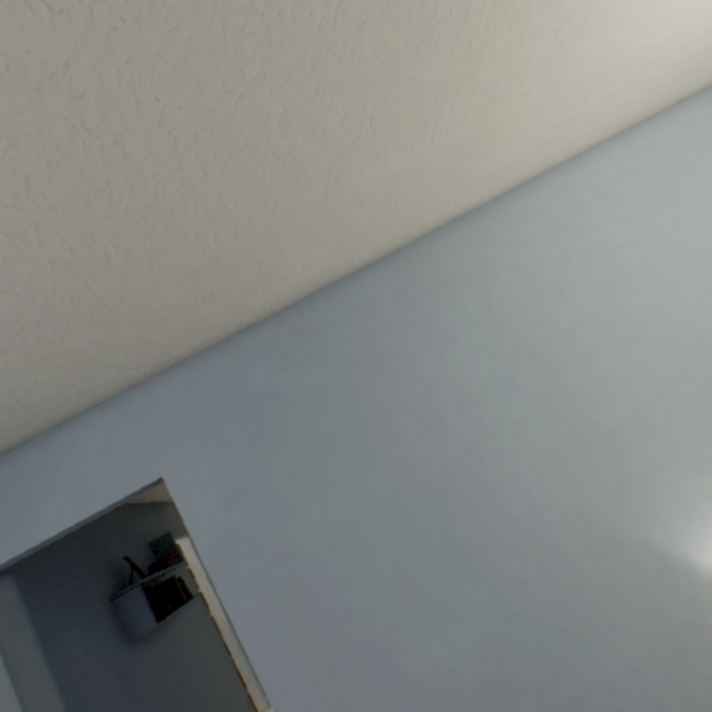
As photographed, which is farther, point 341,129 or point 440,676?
point 440,676

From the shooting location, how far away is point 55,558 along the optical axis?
2.70 m

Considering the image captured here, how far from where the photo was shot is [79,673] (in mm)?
2365

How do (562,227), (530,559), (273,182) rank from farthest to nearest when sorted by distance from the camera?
(562,227)
(530,559)
(273,182)

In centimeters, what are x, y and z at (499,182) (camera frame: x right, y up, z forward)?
(62, 75, 220)

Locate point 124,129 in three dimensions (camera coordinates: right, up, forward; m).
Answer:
(-0.45, 0.44, 0.97)

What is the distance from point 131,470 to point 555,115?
7.10 feet

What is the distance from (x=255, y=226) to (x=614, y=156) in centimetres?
188

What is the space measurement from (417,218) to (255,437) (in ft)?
3.72

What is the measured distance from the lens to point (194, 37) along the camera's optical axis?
2.92 feet

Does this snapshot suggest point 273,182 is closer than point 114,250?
No

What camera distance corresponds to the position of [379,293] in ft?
7.20

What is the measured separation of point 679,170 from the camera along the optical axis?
7.96ft

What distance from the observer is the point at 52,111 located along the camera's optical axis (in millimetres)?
859

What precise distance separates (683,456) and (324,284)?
1676mm

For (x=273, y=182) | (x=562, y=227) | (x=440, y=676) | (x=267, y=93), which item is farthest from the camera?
(x=562, y=227)

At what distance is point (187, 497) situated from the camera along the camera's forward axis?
192 centimetres

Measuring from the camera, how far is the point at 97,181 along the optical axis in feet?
3.40

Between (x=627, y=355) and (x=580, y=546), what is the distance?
84 cm

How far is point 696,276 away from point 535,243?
0.73 metres

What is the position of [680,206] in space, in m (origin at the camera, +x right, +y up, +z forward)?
(1.51, 0.68, 2.37)

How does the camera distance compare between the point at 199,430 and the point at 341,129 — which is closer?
the point at 341,129

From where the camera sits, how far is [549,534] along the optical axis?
1.93m
